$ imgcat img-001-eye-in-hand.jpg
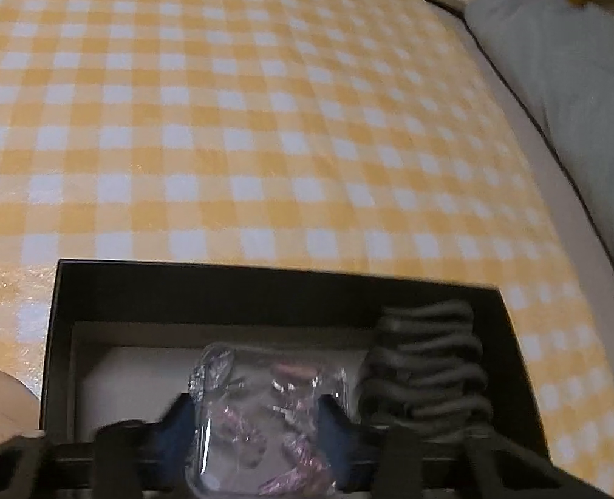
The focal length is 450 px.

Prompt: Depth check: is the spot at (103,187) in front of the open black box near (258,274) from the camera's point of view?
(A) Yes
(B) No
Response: (B) No

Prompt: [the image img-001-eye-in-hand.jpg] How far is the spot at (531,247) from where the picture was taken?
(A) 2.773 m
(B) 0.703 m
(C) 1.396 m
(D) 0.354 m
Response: (D) 0.354 m

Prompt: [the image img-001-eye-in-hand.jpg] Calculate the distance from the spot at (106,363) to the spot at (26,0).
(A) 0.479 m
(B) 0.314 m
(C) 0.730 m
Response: (B) 0.314 m

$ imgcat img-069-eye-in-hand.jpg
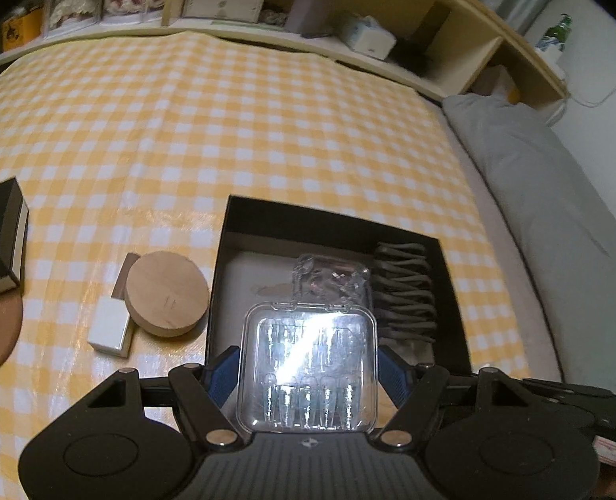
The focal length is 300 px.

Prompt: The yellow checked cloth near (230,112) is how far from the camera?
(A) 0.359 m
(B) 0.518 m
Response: (A) 0.359 m

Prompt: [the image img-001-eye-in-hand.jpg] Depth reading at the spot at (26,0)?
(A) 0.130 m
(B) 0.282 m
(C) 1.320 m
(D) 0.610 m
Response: (B) 0.282 m

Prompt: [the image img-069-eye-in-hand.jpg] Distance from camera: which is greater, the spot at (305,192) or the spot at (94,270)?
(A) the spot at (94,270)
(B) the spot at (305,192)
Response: (B) the spot at (305,192)

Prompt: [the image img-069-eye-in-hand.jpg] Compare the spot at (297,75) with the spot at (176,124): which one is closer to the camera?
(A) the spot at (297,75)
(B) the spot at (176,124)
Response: (B) the spot at (176,124)

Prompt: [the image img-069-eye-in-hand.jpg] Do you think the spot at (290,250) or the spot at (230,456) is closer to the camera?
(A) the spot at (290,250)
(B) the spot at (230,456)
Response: (B) the spot at (230,456)

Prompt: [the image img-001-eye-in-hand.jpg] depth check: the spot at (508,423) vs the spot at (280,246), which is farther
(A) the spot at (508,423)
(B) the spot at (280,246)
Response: (B) the spot at (280,246)

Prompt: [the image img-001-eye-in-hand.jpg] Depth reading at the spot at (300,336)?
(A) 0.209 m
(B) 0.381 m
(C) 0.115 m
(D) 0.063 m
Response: (A) 0.209 m

